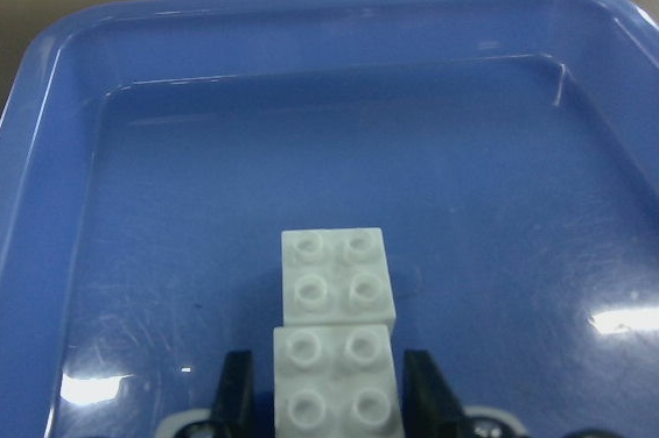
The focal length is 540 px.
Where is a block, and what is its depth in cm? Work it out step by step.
Position in the image: (338, 417)
Edges: (275, 397), (397, 393)
Span in the image = sqrt((397 - 275)**2 + (397 - 393)**2) = 122 px
True span ~ 3.1 cm
Depth = focal length * true span / span in the image = 540 * 3.1 / 122 = 13.7 cm
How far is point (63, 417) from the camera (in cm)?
15.4
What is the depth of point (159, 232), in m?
0.198
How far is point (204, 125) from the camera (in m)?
0.235
